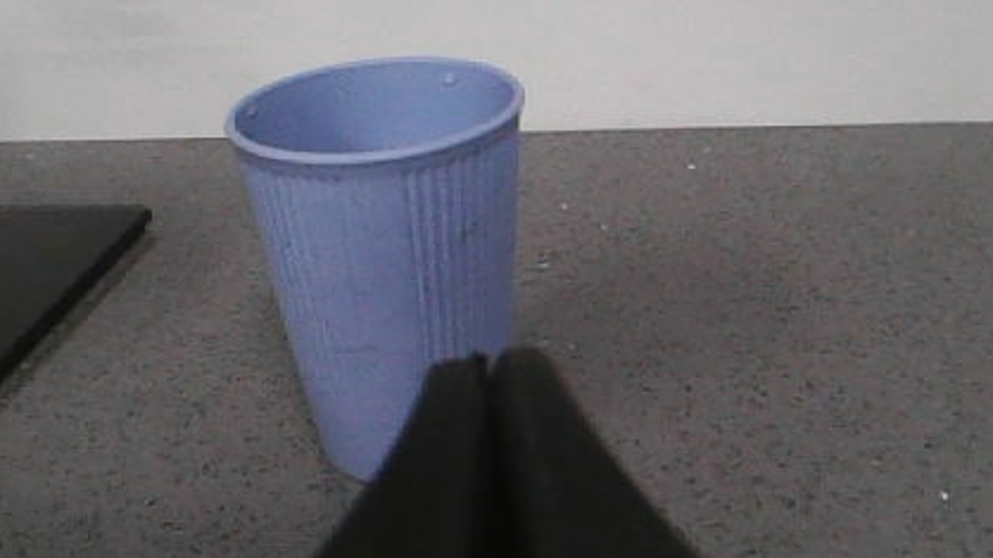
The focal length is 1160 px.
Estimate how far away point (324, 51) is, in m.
0.60
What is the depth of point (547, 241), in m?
0.49
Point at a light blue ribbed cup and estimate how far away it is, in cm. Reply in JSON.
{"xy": [378, 162], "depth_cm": 28.8}
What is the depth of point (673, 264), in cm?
46.6
